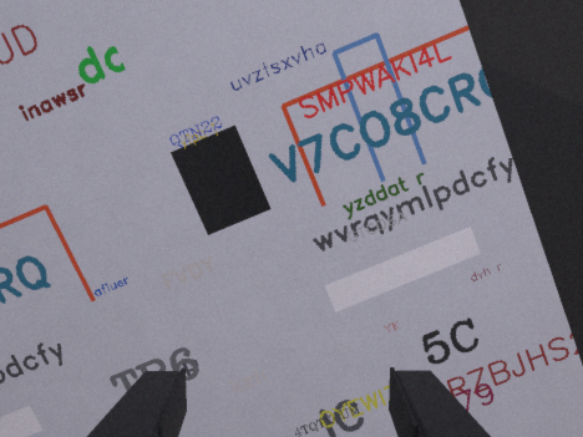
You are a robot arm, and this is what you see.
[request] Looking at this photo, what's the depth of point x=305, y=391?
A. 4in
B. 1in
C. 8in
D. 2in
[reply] C.
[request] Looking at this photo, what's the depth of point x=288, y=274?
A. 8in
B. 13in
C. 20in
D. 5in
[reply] A.
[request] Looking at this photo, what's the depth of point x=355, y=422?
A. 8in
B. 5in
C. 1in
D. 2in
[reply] A.
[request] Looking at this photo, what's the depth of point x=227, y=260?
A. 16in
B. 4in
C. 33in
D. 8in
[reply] D.
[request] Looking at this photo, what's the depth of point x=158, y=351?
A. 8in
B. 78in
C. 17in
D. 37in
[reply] A.
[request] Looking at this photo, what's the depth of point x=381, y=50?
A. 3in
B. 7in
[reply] B.
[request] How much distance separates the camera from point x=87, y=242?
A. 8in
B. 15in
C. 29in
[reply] A.
